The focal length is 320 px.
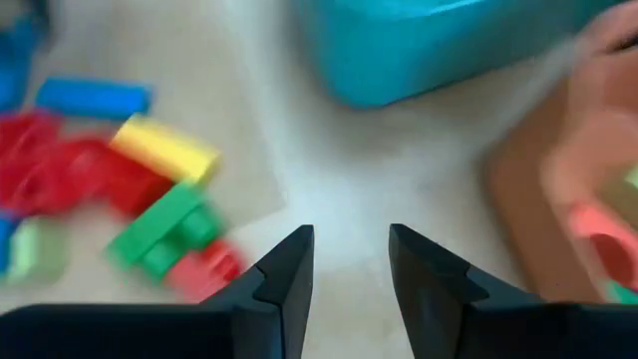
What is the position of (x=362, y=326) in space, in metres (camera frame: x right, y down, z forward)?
(0.028, 0.097, 0.216)

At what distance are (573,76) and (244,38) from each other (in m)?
0.232

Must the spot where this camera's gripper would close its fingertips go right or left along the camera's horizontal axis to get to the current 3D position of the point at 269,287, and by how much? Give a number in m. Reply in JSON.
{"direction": "left", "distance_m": 0.021}

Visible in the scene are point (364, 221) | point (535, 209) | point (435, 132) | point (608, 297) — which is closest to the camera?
point (608, 297)

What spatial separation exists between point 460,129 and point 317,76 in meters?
0.123

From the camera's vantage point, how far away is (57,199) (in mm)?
200

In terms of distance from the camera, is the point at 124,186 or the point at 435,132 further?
the point at 435,132

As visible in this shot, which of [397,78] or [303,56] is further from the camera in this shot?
[303,56]

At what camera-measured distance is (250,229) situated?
0.230m

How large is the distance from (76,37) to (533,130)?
0.347 metres

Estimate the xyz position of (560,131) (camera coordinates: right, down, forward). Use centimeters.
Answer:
(11.5, -2.4, 15.4)

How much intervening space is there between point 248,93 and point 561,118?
207mm

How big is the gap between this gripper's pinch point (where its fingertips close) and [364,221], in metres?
0.128

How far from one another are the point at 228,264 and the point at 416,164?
0.153 metres

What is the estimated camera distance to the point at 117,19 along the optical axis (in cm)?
27.3

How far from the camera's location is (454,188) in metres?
0.245

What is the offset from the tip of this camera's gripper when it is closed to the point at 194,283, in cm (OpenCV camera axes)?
(-8.4, 4.1, 8.0)

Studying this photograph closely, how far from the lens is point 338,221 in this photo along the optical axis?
9.23 inches

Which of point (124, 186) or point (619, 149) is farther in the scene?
point (619, 149)

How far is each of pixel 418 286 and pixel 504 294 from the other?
0.022m

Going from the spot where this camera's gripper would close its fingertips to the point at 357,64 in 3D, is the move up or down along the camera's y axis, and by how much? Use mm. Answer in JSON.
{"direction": "up", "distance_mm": 87}

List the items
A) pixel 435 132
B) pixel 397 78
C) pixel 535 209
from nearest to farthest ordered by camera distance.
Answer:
pixel 535 209, pixel 397 78, pixel 435 132

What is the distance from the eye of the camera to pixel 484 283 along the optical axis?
2.58 inches

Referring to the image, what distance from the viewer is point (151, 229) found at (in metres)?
0.197

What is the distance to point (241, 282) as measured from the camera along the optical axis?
0.218ft

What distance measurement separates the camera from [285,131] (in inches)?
9.93

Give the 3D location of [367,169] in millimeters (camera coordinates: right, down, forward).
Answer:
(36, -9, 246)
